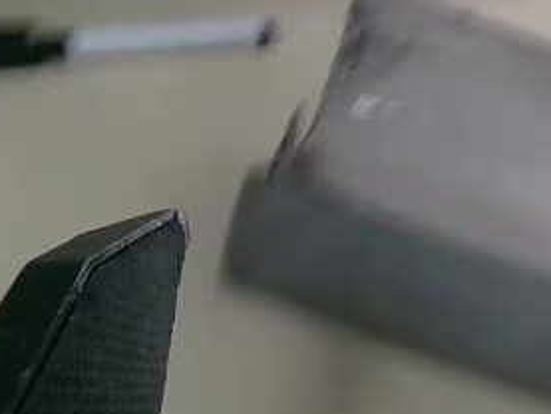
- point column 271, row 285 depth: 0.20m
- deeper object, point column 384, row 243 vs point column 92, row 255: point column 384, row 243
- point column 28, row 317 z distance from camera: 0.07m
